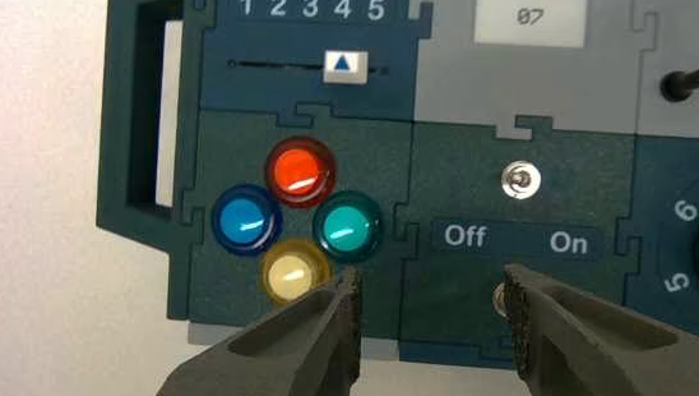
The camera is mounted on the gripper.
Operator: Give me the depth of the spot at (35, 325). In mm, please. Digits only.
Robot: 374
Operator: I want to know how far the spot at (568, 182) is from the camera. In mm, please. Digits only.
Robot: 230
Operator: How distant is the spot at (35, 325) from the spot at (568, 182)? In mm, please. Digits only.
Robot: 341
